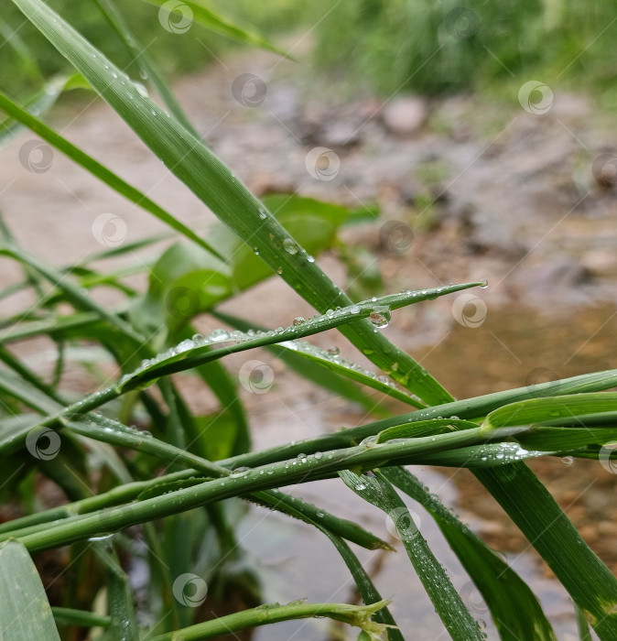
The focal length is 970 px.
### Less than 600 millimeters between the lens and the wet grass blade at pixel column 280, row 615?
yes

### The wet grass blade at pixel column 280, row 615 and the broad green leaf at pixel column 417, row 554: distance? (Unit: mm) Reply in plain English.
It comes to 47 millimeters.

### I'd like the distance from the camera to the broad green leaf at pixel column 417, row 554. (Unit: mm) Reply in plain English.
Depth: 306 millimeters.

